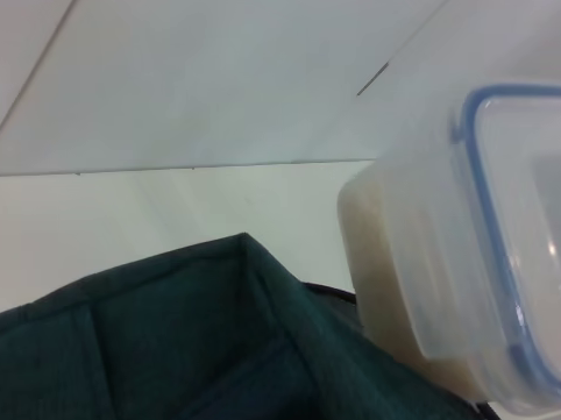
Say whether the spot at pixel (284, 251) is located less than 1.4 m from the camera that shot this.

yes

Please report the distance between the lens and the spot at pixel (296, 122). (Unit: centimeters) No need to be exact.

Close to 69 cm.

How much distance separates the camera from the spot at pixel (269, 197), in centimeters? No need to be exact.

70 cm from the camera.

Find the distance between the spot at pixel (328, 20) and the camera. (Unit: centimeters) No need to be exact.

I'd say 56 cm.

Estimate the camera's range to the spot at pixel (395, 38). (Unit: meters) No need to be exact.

Roughly 0.66 m from the viewpoint.

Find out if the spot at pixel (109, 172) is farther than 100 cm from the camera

no

